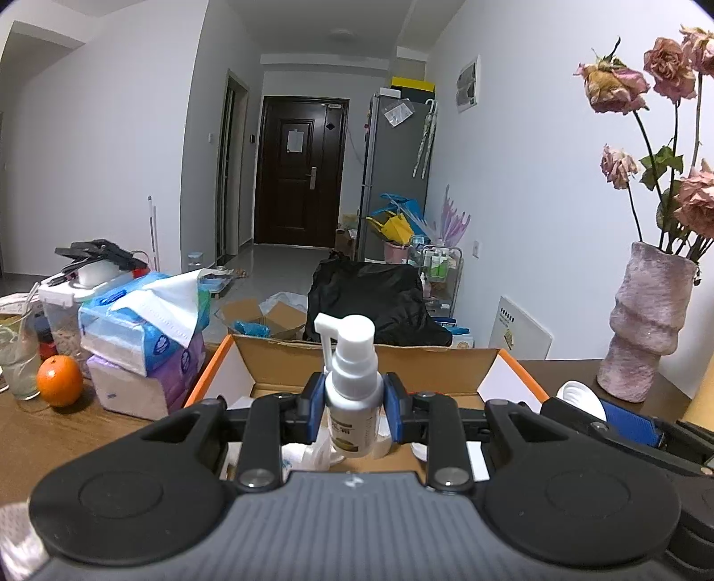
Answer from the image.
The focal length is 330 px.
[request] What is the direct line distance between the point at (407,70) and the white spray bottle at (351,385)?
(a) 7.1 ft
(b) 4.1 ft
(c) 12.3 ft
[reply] c
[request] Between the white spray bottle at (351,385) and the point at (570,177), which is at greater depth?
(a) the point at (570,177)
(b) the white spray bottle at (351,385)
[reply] a
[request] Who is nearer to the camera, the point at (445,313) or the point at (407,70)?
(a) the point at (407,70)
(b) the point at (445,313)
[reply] b
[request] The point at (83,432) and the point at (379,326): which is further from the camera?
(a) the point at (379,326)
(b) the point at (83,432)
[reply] a
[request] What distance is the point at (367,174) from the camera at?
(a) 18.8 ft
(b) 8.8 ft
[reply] b
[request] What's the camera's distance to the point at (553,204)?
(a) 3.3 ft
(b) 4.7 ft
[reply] a
